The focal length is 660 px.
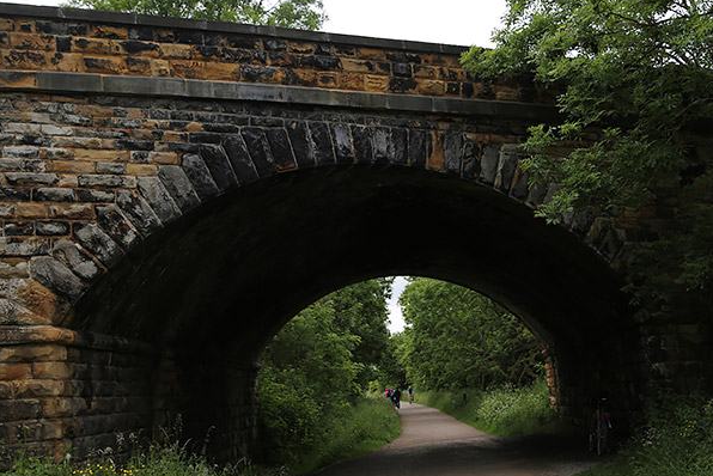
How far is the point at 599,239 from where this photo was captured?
28.6 feet

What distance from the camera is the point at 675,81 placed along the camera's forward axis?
745 cm

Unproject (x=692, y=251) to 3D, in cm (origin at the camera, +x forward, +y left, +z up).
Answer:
(762, -386, -16)

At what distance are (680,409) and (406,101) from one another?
5.09 m

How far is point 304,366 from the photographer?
17.4 metres

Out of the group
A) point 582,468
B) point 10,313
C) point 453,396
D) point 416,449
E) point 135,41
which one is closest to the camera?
point 10,313

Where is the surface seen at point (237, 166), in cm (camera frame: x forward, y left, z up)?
(742, 134, 80)

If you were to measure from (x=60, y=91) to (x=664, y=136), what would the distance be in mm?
7019

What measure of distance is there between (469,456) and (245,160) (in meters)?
7.97

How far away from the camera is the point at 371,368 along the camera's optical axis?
28.6m

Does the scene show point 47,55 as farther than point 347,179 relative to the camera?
No

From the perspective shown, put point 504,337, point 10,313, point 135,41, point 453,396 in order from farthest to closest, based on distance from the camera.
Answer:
point 453,396 → point 504,337 → point 135,41 → point 10,313

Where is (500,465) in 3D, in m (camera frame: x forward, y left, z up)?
(10.83, -2.36, -3.73)

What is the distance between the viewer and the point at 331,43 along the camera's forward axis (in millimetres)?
8265

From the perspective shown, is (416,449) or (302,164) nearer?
(302,164)

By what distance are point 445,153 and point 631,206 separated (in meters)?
2.27

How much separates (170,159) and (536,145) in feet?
14.1

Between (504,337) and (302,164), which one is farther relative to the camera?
(504,337)

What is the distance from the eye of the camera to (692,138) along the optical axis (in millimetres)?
9315

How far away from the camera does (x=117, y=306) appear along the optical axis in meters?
7.47

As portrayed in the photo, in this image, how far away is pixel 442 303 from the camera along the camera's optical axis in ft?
82.1

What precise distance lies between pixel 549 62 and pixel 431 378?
25.4m

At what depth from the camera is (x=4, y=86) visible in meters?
6.92
